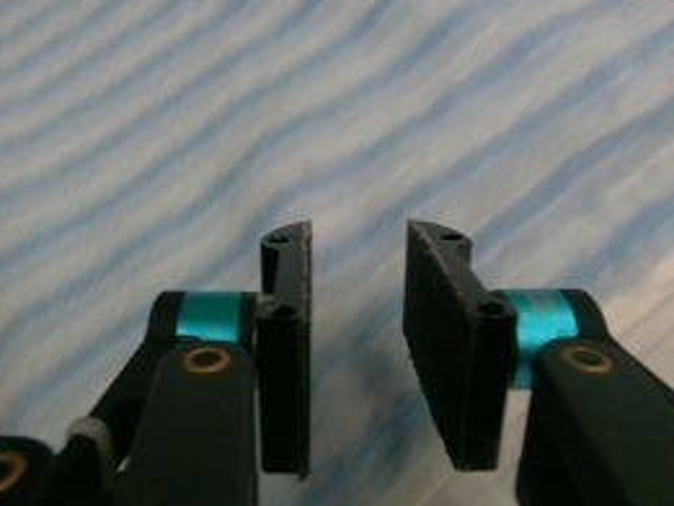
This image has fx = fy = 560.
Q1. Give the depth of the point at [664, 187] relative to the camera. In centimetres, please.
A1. 13.0 cm

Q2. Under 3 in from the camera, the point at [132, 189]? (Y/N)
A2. N

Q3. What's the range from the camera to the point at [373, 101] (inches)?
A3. 6.0 in

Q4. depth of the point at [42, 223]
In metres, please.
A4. 0.148 m

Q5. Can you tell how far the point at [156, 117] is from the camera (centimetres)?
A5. 16.2 cm

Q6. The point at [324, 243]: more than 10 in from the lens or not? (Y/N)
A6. N

